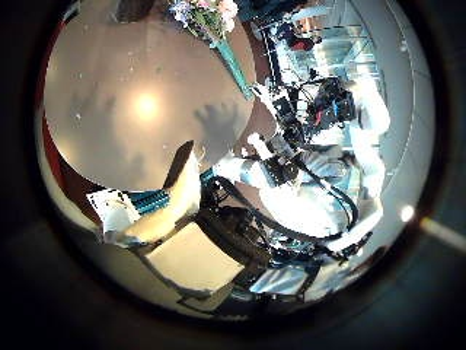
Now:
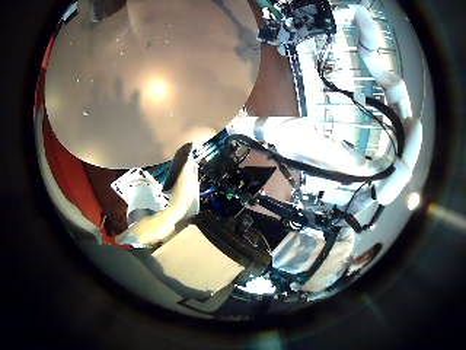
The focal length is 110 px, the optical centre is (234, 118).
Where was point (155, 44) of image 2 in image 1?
[165, 72]
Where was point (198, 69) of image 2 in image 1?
[199, 107]
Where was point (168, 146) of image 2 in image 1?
[154, 176]
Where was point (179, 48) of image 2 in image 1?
[186, 83]
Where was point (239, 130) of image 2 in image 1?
[225, 171]
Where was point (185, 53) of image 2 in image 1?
[190, 89]
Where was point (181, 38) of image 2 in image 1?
[189, 73]
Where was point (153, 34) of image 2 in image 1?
[166, 61]
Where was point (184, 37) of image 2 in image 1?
[192, 73]
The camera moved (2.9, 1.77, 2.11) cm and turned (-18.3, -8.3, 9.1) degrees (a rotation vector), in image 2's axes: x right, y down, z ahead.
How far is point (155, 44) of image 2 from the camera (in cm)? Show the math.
Match in image 1: (165, 72)
Lens distortion: too large to triangulate
Estimated depth ~ 20.0 cm
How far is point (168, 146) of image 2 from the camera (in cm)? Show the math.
Match in image 1: (154, 176)
Lens distortion: too large to triangulate
Estimated depth ~ 24.5 cm
